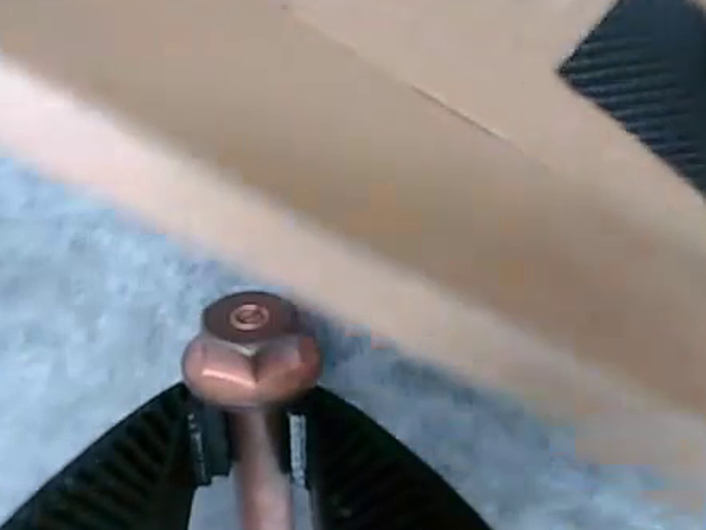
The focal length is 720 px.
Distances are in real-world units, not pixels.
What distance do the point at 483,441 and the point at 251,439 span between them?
0.192 feet

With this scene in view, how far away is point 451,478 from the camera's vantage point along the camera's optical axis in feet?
0.52

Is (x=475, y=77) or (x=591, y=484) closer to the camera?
(x=475, y=77)

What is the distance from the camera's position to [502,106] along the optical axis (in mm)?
117

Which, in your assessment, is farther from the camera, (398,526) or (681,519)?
(681,519)

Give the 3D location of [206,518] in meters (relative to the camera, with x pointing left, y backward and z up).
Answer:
(0.032, -0.157, -0.056)

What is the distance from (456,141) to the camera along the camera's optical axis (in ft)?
0.36

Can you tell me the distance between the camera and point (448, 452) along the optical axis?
0.15 m

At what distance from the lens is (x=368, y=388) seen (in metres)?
0.15

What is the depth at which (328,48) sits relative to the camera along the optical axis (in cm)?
10.9

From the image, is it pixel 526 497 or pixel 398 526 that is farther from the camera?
pixel 526 497

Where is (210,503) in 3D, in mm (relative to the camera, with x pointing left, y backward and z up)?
(31, -155, -52)

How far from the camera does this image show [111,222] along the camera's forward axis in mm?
125

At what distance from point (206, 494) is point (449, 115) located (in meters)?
0.10

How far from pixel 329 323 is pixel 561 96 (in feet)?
0.18

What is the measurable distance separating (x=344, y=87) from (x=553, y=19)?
33mm

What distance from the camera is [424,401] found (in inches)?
5.86
